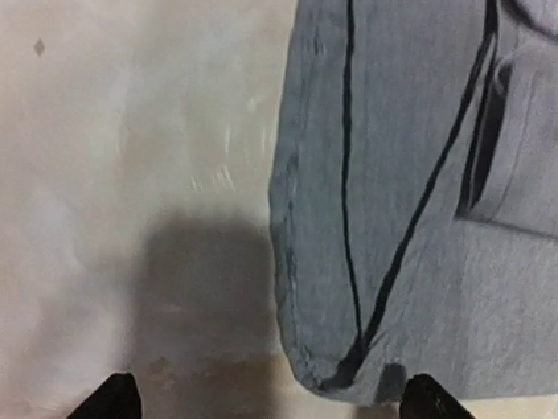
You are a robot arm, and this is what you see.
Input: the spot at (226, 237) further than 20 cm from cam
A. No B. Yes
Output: A.
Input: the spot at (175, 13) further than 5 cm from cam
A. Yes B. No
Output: A.
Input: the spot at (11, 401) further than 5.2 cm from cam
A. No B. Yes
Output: B.
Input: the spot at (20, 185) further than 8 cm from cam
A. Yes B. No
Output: A.
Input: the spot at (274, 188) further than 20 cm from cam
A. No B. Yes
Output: A.
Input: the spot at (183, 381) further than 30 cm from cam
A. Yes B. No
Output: B.
